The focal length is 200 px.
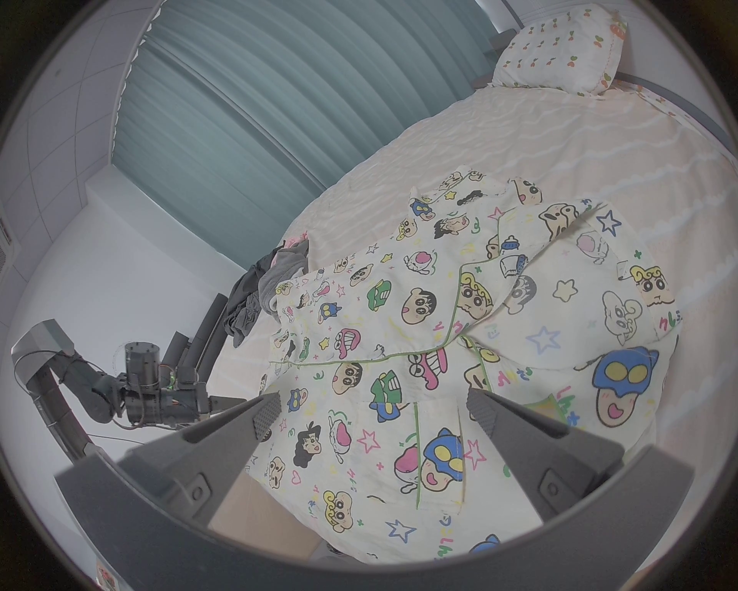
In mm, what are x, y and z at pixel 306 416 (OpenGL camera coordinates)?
(-89, -172, -250)

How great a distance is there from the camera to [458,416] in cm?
14.0

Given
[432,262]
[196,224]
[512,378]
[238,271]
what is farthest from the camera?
[238,271]

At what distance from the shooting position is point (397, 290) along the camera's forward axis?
25.3 cm

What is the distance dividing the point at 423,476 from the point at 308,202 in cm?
185.8

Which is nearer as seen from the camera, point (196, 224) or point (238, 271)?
point (196, 224)

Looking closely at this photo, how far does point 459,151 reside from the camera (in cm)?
38.7

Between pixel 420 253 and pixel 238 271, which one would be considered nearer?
pixel 420 253

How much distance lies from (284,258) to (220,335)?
192.5 cm

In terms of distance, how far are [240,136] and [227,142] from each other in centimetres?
14.5

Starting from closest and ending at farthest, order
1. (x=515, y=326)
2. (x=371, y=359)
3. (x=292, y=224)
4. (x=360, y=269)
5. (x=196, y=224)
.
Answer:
(x=515, y=326) < (x=371, y=359) < (x=360, y=269) < (x=292, y=224) < (x=196, y=224)

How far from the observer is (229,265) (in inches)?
88.44

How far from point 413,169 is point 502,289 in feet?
1.531

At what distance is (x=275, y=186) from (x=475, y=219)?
1782 millimetres

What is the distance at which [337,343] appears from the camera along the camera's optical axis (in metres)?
0.279

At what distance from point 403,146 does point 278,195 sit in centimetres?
128.9

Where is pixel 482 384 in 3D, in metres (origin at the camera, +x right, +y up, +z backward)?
(0.087, -0.067, -0.132)

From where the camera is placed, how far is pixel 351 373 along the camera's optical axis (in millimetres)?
243

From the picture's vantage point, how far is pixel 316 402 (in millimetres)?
254

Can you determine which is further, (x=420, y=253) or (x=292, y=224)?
(x=292, y=224)

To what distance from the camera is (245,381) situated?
465 millimetres

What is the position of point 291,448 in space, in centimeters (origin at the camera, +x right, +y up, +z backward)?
(-11.1, -21.7, -22.9)

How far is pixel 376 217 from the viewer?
0.455 meters
